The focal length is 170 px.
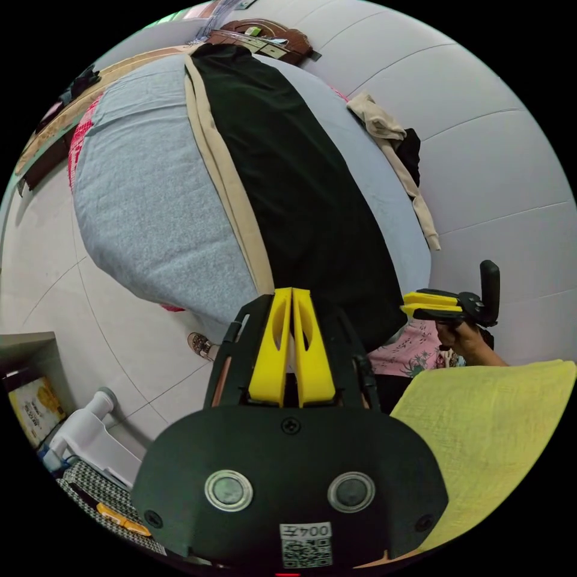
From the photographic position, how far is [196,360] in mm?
814

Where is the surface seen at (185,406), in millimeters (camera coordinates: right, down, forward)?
(-622, 660, 732)

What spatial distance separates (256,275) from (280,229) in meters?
0.063

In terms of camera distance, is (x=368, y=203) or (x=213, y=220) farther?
(x=368, y=203)

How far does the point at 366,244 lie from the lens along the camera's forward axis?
262 mm

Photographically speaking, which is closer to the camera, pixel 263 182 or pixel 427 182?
pixel 263 182

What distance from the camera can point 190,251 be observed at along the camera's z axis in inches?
5.45

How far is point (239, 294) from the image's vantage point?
15.9 cm

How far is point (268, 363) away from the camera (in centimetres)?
7.2

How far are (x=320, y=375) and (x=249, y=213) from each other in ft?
0.527

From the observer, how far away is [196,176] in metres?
0.144

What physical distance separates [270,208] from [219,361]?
16.7 cm

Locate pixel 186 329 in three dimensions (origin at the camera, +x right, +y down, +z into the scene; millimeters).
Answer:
(-583, 201, 808)

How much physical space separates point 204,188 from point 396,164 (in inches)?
31.00

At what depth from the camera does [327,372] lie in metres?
0.068

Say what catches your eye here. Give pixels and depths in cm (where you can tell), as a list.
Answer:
- bed (144, 204)
- beige garment (226, 174): 15.2 cm
- black pants (300, 198): 20.1 cm

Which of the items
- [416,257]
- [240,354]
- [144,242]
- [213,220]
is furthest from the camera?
[416,257]

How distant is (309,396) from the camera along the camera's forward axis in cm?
6.0
